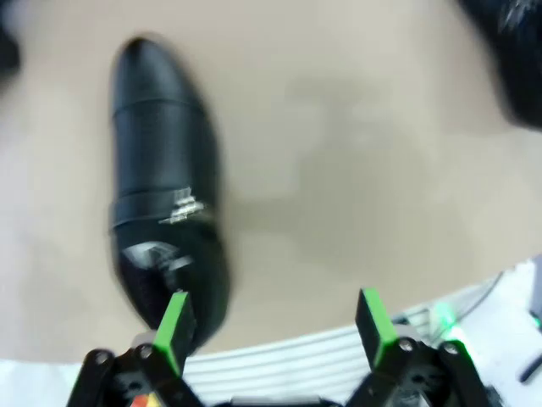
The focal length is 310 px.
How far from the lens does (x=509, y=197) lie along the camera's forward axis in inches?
10.49

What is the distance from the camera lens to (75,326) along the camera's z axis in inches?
13.52

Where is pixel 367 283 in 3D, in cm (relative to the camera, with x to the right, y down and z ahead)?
(10.0, 7.7, 30.1)

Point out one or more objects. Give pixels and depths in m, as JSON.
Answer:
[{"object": "shoe", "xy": [162, 212], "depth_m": 0.202}]

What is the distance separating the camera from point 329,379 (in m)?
0.512

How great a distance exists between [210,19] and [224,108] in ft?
0.288

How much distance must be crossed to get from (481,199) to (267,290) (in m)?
0.247

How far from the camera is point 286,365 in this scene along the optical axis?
1.655 feet

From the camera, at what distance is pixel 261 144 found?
268mm

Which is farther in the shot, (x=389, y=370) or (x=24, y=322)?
(x=24, y=322)

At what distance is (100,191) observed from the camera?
0.946 ft

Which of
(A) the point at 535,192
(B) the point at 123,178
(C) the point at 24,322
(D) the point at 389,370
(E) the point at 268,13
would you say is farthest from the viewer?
(C) the point at 24,322

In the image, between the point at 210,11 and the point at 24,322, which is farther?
the point at 24,322

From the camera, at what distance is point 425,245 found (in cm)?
28.7

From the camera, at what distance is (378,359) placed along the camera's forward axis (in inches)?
3.85

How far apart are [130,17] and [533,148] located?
1.473ft

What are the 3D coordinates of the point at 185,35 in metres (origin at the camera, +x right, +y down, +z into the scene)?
(-0.079, -0.160, 0.243)

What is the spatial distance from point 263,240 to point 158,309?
0.122m
